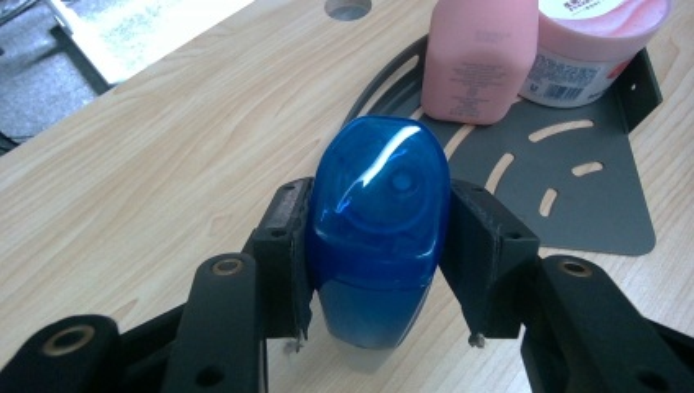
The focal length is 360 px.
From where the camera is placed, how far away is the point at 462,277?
0.092 metres

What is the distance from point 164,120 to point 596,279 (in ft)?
1.090

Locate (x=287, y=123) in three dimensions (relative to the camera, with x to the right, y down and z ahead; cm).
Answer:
(-5.0, -6.2, 30.2)

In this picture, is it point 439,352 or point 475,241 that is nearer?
point 475,241

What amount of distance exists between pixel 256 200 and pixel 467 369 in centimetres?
18.2

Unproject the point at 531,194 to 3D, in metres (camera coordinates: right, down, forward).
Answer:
(0.136, -0.001, 0.259)

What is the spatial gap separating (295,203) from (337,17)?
33.3 centimetres

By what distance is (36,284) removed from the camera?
0.247 metres

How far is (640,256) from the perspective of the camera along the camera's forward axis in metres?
0.233

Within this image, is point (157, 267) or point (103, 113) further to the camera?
point (103, 113)

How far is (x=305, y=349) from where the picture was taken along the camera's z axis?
218 mm

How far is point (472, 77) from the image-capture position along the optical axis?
24.1 centimetres

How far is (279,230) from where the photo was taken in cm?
8.0

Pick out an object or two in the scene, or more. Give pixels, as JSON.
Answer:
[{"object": "blue cap", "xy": [378, 216]}]

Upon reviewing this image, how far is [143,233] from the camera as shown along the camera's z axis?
0.857 feet

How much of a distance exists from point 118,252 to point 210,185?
80 mm

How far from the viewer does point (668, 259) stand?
0.231 m
